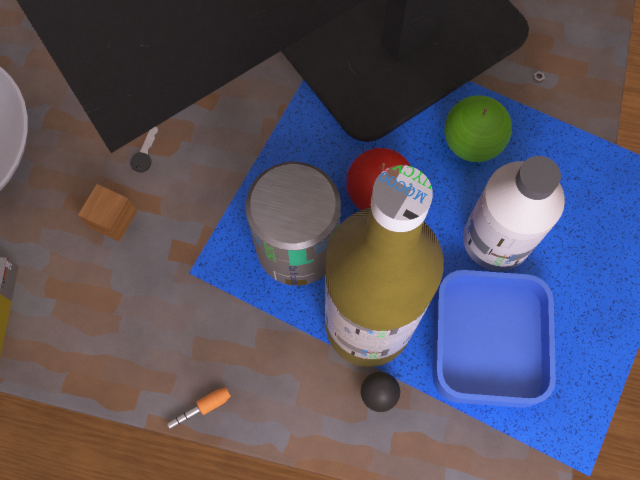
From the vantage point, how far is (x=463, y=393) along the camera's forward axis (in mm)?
614

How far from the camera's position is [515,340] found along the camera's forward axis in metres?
0.652

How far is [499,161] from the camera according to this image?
711 mm

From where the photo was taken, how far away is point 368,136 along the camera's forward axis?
70.9 cm

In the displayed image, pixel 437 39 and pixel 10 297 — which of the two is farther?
pixel 437 39

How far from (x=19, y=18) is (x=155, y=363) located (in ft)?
1.274

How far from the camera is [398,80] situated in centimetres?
72.8

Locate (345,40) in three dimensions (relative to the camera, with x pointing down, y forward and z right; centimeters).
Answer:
(-19.7, 74.3, 2.5)

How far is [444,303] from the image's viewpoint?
0.663 m

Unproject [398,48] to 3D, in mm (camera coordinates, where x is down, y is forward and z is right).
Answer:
(-182, 712, 74)

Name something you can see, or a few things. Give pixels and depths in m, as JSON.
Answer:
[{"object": "plug", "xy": [202, 406], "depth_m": 0.626}, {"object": "ball", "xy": [380, 391], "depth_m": 0.610}]

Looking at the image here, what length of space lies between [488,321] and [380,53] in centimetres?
28.1

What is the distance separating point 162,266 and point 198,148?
121 millimetres

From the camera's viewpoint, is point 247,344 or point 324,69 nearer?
point 247,344

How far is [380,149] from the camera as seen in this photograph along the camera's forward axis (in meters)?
0.663

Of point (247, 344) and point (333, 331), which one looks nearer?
point (333, 331)

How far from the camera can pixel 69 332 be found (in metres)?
0.660

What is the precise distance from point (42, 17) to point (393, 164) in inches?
12.38
